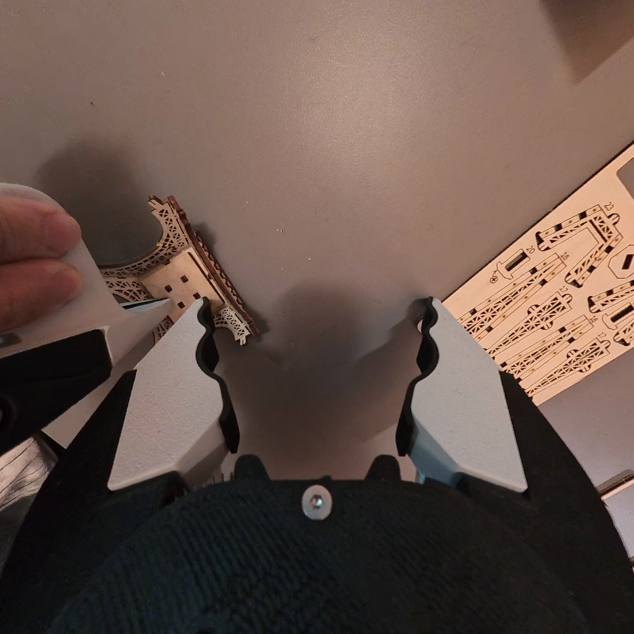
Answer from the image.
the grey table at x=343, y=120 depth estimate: 5 in
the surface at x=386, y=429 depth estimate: 7 in
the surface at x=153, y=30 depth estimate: 5 in
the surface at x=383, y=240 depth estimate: 5 in
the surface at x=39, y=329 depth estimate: 3 in
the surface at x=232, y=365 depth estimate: 7 in
